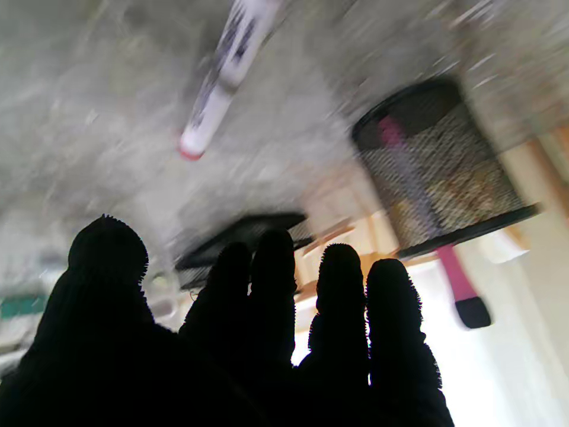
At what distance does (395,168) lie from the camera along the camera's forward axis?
225mm

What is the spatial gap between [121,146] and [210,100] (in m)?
0.064

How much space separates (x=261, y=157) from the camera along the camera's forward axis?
23.8cm

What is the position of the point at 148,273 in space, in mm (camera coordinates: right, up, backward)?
(-213, -94, -488)

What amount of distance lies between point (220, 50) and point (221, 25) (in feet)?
0.034

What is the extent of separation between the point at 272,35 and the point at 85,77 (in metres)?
0.077

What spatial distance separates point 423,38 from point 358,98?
0.153 feet

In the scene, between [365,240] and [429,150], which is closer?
[429,150]

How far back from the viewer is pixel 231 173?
9.67 inches

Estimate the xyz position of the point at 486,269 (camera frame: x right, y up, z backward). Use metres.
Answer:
(0.270, -0.076, -0.457)

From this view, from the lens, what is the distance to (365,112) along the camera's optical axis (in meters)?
0.226

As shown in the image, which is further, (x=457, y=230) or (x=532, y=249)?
(x=532, y=249)

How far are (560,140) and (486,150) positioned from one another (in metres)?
0.308

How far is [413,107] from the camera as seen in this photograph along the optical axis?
8.49 inches

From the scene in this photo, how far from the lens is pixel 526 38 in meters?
0.206

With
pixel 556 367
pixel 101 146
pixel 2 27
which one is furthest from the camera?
pixel 556 367

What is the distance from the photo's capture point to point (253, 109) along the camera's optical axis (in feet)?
0.588

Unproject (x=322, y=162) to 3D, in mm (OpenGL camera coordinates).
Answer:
(32, 44, -286)

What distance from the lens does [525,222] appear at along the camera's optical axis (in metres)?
0.436

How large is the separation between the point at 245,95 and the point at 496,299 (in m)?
0.441

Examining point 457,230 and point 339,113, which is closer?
point 457,230

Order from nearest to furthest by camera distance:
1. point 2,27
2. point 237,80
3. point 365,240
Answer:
point 2,27 < point 237,80 < point 365,240

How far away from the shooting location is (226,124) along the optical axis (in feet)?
0.604
